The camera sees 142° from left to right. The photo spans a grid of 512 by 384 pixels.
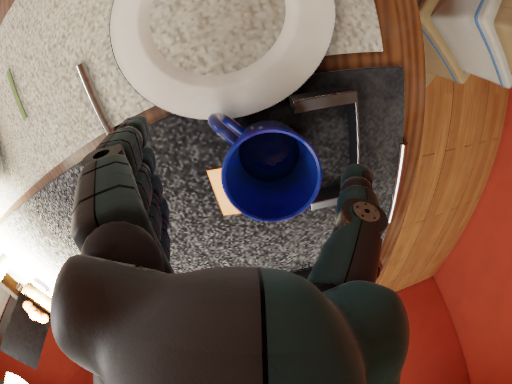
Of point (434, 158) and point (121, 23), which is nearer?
point (121, 23)

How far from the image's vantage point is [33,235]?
0.416 m

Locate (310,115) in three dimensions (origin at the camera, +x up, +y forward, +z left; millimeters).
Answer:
(93, 235, -67)

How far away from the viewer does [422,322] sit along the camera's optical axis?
1946 millimetres

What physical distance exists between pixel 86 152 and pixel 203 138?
0.218 m

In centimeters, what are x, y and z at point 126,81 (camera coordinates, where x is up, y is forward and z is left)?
(14.0, 19.9, 16.4)

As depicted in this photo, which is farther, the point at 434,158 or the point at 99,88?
the point at 434,158

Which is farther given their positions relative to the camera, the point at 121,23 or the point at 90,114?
the point at 90,114

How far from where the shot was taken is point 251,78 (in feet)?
0.670

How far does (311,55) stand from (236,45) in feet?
0.270

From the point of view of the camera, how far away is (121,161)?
76 mm

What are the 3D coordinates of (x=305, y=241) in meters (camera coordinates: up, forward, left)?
(-0.094, 0.379, -0.094)

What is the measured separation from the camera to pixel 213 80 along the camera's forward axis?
0.680ft

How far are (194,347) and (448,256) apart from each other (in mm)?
3617

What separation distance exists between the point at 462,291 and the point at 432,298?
0.629m

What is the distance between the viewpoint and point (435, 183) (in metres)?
1.237

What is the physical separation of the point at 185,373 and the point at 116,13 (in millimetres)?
303

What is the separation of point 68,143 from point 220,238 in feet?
1.081

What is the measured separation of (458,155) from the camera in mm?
1068

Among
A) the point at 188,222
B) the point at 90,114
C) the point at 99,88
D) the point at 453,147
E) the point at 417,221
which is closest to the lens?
the point at 99,88

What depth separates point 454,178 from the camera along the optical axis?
3.947 ft

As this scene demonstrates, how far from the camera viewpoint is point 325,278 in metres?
0.081

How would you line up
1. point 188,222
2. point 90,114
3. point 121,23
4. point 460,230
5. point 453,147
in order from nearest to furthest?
point 121,23
point 90,114
point 188,222
point 453,147
point 460,230
